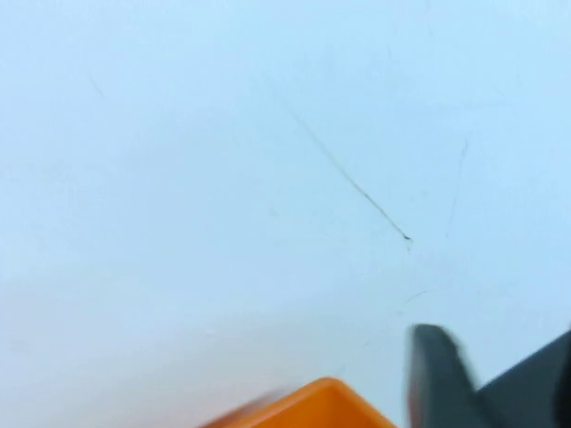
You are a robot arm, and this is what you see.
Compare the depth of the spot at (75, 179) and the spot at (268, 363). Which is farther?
The spot at (268, 363)

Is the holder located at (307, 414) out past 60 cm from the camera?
Nope

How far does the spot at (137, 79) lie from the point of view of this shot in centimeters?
Approx. 21.6 cm

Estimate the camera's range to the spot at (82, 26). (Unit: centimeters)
Approx. 20.0 cm

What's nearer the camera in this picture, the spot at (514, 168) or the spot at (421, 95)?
The spot at (421, 95)

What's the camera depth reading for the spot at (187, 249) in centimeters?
Approx. 25.4 cm

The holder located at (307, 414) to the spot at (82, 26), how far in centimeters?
Approx. 21.4 cm

